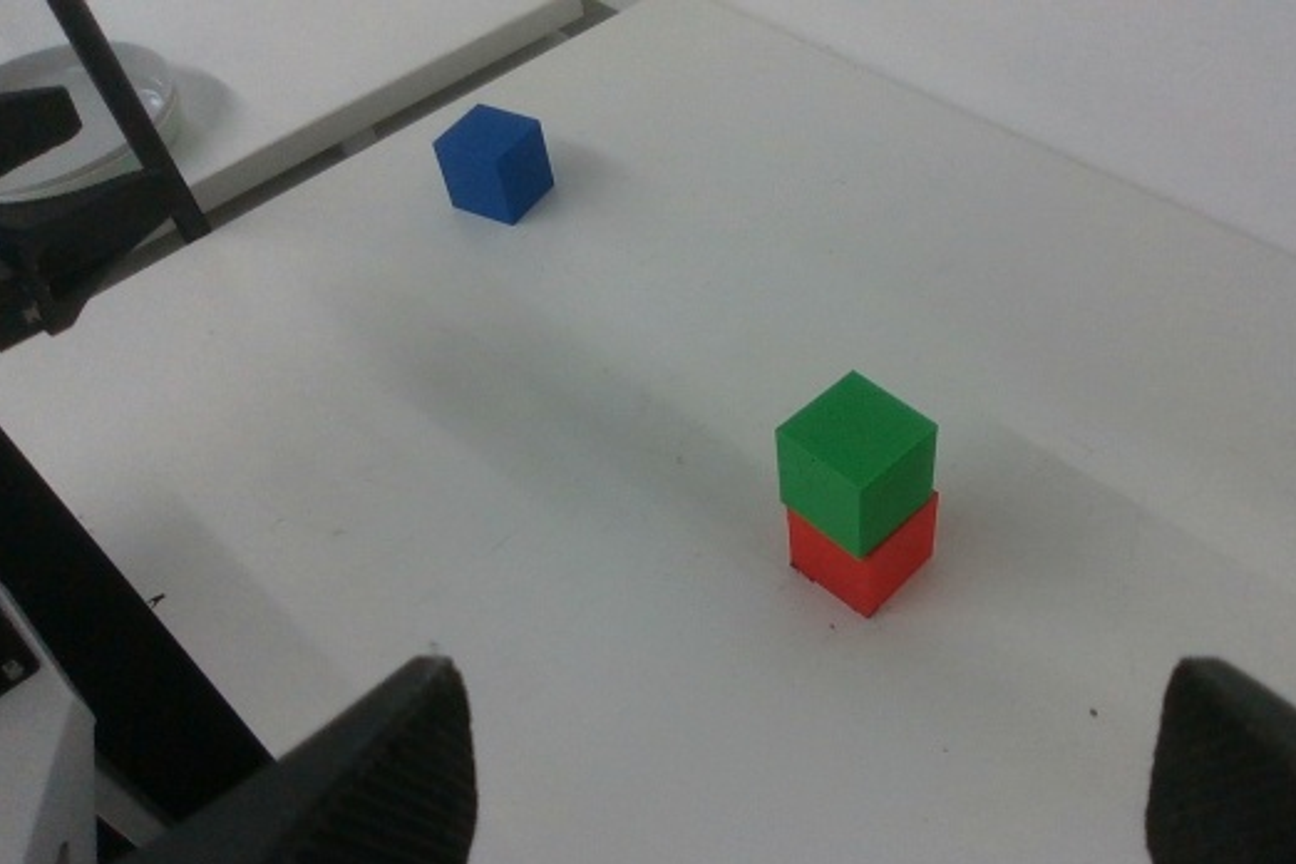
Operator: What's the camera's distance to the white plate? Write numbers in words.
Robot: Seventy-seven centimetres
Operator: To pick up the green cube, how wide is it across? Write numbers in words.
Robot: Seven centimetres
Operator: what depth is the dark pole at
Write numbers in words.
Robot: Sixty-nine centimetres
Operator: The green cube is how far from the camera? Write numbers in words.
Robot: Forty-seven centimetres
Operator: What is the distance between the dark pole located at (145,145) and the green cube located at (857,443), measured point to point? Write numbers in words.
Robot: Fifty centimetres
